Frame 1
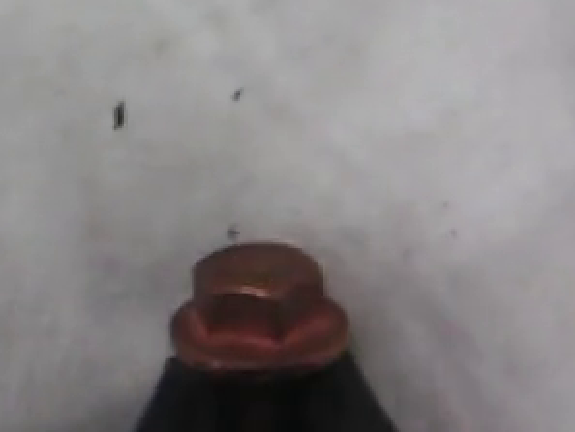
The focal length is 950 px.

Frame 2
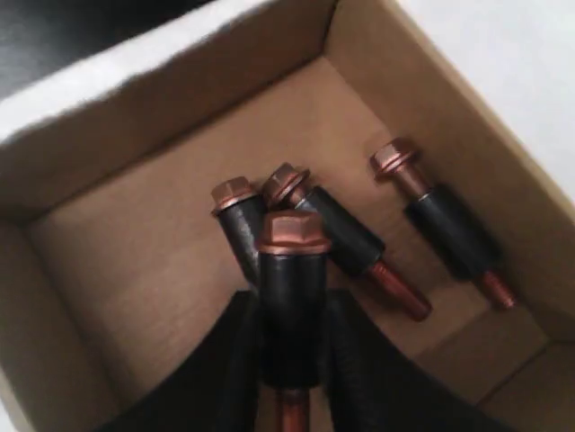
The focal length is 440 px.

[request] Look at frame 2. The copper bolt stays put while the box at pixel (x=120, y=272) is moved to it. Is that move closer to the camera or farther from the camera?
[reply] closer
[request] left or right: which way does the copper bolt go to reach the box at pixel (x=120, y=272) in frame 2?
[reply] left
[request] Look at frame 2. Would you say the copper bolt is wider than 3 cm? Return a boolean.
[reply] false
